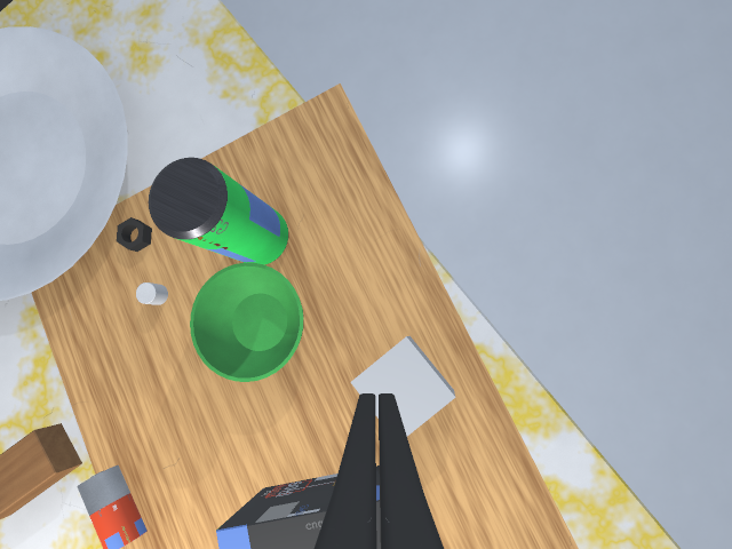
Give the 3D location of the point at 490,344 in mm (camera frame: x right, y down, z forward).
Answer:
(101, 57, 399)

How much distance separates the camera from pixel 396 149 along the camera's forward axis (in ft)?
3.520

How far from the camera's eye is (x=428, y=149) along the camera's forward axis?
106.2 cm

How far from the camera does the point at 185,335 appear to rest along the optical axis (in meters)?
0.437

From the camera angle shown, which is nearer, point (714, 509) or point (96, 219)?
point (96, 219)

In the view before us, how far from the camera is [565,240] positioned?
998mm

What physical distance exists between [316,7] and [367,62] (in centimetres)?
18.9

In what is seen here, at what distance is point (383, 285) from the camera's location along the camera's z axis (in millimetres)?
415

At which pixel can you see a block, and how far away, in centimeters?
[407,383], 36.0 centimeters

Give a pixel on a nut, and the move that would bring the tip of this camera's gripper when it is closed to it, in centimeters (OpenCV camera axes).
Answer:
(127, 231), offset (-22.2, -8.1, 28.9)

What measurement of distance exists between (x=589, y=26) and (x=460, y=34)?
0.883 feet

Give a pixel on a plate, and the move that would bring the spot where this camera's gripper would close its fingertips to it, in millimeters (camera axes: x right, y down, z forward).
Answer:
(54, 156), offset (-304, -156, 313)

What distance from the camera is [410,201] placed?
1.055m

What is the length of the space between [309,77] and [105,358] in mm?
865

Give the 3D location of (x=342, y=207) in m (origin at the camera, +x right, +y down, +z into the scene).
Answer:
(-0.020, -0.058, 0.428)

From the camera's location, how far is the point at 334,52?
3.677 feet

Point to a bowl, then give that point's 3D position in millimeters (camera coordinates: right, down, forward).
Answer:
(246,321), at (-104, 41, 426)

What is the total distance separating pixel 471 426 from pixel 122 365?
1.019 feet

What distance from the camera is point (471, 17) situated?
1.081 metres

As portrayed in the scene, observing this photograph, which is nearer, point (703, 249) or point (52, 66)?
point (52, 66)

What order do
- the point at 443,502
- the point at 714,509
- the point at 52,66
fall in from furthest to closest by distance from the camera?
the point at 714,509 > the point at 52,66 > the point at 443,502

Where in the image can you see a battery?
[112,508]

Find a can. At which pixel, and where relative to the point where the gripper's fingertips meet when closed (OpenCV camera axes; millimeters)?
(215, 213), offset (-96, -80, 141)
